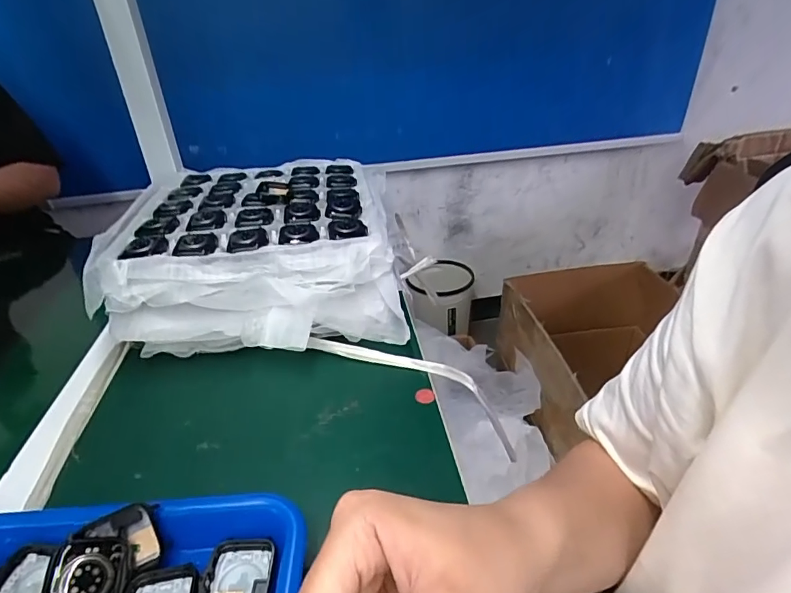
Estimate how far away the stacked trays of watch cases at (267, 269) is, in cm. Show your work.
Edge pixels: (82, 274), (394, 255)
True size ≈ 35.6 cm
Apparent size = √((394 − 82)² + (274 − 255)²) = 313 px
Focal length ≈ 470 px
Distance = focal length × true size ÷ apparent size = 470 × 35.6 ÷ 313 = 53.5 cm
